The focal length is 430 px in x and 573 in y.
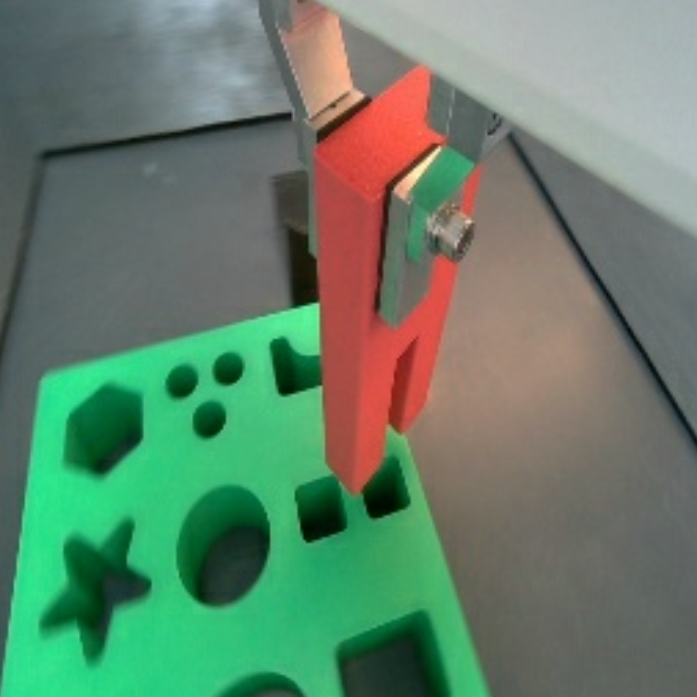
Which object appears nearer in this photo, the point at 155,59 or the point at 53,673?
the point at 53,673

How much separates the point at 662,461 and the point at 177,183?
0.48 m

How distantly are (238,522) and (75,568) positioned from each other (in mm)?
96

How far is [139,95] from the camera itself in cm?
47.9

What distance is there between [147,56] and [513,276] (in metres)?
0.43

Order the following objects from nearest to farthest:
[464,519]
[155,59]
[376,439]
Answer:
[376,439]
[464,519]
[155,59]

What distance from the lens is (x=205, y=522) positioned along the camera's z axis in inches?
10.56

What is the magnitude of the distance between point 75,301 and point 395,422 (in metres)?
0.31

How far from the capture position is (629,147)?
0.06 m

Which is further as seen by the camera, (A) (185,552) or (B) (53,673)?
(A) (185,552)

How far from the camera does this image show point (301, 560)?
0.783ft

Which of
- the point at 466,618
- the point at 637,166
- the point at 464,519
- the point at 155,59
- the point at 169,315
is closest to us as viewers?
the point at 637,166

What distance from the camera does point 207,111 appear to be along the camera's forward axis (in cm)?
49.7

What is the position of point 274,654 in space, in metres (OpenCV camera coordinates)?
(-0.038, 0.117, 0.216)

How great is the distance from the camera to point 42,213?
17.04 inches

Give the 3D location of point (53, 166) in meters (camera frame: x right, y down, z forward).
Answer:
(-0.327, -0.152, 0.468)

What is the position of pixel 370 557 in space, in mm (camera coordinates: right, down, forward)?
(12, 88, 241)

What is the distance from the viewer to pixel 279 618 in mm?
224

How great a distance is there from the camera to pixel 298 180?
41.7 cm

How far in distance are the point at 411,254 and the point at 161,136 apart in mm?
478

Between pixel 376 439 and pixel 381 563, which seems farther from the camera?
pixel 381 563

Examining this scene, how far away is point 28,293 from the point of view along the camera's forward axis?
38.3 centimetres

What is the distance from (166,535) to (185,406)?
65mm
